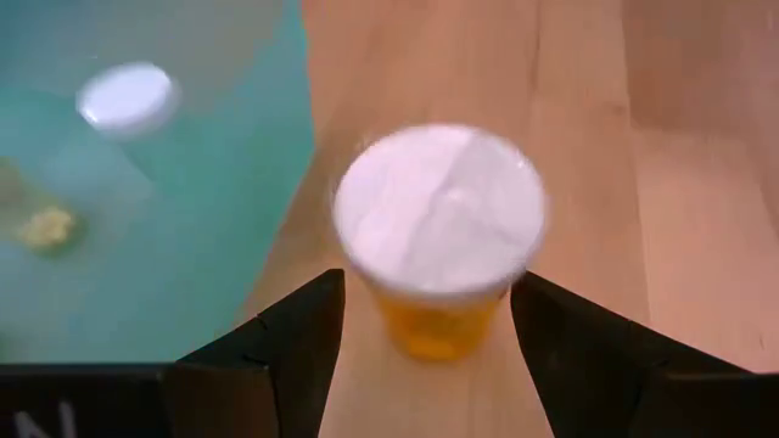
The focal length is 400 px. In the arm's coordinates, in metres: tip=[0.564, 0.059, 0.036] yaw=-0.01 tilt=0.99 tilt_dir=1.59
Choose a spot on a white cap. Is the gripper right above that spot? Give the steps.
White cap: pixel (440, 207)
Going straight down, the gripper lands at: (429, 291)
Gap right in the image ≈ 0.002 m
Gap up in the image ≈ 0.007 m
Image right, in the arm's axes = (cos(yaw), sin(yaw)) = (cos(-0.01), sin(-0.01)) = (1.000, -0.010)
Image up, in the arm's axes = (-sin(yaw), cos(yaw)) = (0.010, 1.000)
Move = gap right · image right + gap up · image up = 0.002 · (1.000, -0.010) + 0.007 · (0.010, 1.000) = (0.002, 0.007) m
Goal = tip + move = (0.564, 0.059) + (0.002, 0.007) = (0.566, 0.066) m
Length of the move = √(0.002² + 0.007²) = 0.007 m
Lined up (within 0.02 m)? 0.007 < 0.02, so yes
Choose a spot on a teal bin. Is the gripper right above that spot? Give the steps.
Teal bin: pixel (130, 298)
Going straight down, the gripper lands at: (429, 291)
Gap right in the image ≈ -0.113 m
Gap up in the image ≈ 0.017 m
Image right, in the arm's axes = (cos(yaw), sin(yaw)) = (cos(-0.01), sin(-0.01)) = (1.000, -0.010)
Image up, in the arm's axes = (-sin(yaw), cos(yaw)) = (0.010, 1.000)
Move = gap right · image right + gap up · image up = -0.113 · (1.000, -0.010) + 0.017 · (0.010, 1.000) = (-0.113, 0.018) m
Goal = tip + move = (0.564, 0.059) + (-0.113, 0.018) = (0.451, 0.077) m
Length of the move = √((-0.113)² + 0.018²) = 0.114 m
Lined up (within 0.02 m)? 0.114 ≥ 0.02, so no
